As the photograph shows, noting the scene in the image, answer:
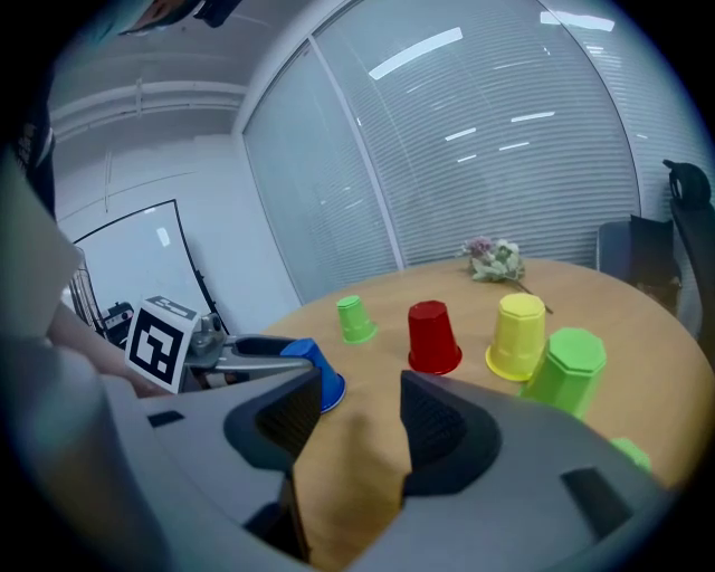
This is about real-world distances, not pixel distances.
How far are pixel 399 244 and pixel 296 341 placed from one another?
2.260 ft

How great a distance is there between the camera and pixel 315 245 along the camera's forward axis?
1.121 m

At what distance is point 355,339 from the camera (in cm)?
31.0

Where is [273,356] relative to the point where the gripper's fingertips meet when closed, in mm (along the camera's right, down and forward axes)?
(-82, 20, 49)

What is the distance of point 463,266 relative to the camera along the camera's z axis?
0.528 meters

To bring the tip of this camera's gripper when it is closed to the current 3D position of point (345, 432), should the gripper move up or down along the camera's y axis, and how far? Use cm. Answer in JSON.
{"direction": "down", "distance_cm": 10.7}

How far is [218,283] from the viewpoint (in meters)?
1.166

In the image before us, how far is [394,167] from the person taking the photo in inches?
25.38

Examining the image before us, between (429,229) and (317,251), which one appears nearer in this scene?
(429,229)

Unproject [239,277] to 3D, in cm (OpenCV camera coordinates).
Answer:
(-103.3, -7.3, 127.4)

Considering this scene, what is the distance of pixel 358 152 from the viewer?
0.693m

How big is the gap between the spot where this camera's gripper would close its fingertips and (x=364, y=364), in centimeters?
16.0

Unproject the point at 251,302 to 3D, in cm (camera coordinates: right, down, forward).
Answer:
(-94.3, 14.2, 132.8)

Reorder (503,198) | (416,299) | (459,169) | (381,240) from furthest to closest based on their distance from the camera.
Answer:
(381,240) > (459,169) > (503,198) > (416,299)

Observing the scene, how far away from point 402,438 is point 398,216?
2.554 ft

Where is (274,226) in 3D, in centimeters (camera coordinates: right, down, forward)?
(-74.0, -52.0, 132.7)

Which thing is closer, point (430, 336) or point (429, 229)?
point (430, 336)

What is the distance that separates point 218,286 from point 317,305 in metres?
1.132

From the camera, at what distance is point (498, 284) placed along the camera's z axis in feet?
1.082

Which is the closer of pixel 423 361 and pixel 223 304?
pixel 423 361

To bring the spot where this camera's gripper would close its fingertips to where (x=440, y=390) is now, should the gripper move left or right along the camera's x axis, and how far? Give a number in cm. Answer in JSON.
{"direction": "right", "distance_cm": 4.4}

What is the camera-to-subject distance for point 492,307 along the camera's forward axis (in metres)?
0.267

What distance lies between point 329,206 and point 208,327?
93.2 centimetres

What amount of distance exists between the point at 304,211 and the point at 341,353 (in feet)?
3.403

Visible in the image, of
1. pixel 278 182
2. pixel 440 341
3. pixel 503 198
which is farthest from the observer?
pixel 278 182

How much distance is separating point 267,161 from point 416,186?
121.7 centimetres

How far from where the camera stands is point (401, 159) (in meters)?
0.613
